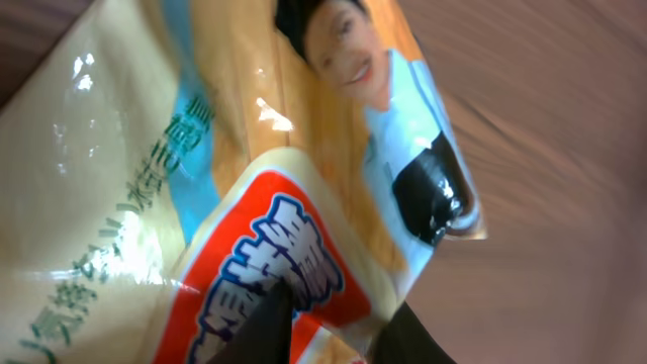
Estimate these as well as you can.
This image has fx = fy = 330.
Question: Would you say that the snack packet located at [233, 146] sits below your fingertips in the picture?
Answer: No

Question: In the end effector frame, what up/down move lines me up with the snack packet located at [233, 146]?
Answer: Up: 1.5 in

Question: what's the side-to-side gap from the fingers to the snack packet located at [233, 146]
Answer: Left: 1.1 in

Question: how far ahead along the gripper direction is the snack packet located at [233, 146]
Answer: 1.0 in

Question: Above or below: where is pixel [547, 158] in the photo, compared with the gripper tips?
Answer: Above

